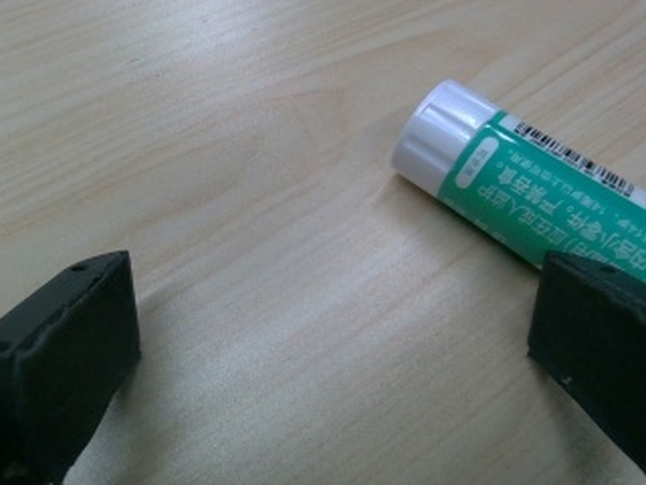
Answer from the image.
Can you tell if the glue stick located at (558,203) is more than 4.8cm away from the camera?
Yep.
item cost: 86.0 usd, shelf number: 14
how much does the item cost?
the item costs 86.0 usd.
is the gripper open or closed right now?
it's open
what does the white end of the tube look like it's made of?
it looks like it's made of plastic.
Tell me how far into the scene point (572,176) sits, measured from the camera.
9.9cm.
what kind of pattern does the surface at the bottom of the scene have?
it has a light wood grain pattern with streaky lines.
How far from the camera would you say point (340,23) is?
15.5cm.
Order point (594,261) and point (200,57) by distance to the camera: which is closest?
Point (594,261).
